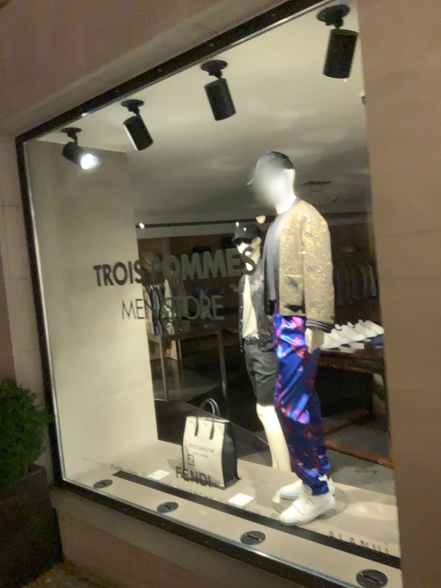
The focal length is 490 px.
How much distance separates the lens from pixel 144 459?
3.51m

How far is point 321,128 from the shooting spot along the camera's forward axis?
11.8 feet

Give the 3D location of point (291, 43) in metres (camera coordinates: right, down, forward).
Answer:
(0.32, -1.07, 2.17)

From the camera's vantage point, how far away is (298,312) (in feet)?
8.32

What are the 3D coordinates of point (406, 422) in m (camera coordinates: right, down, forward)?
(0.56, 0.41, 1.48)

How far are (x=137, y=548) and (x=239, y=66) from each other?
240 cm

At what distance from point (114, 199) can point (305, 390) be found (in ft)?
6.99

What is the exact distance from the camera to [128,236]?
12.7ft

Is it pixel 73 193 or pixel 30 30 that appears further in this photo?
pixel 73 193

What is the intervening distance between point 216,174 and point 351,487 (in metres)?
3.16

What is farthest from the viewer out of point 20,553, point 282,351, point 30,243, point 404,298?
point 30,243

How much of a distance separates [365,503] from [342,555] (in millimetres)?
538

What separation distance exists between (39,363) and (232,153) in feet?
7.56

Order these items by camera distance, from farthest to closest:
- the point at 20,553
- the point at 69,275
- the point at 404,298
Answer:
the point at 69,275, the point at 20,553, the point at 404,298

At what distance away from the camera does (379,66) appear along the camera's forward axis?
1426mm

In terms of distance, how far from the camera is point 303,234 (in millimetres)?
2518

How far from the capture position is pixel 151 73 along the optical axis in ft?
7.48

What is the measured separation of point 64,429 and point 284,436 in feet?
5.28

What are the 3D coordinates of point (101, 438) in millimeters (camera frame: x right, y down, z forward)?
(-845, 1079, 3516)

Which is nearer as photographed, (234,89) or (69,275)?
(234,89)

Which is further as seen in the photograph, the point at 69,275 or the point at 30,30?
the point at 69,275

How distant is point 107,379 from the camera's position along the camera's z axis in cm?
361

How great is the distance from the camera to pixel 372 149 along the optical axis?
4.79 ft
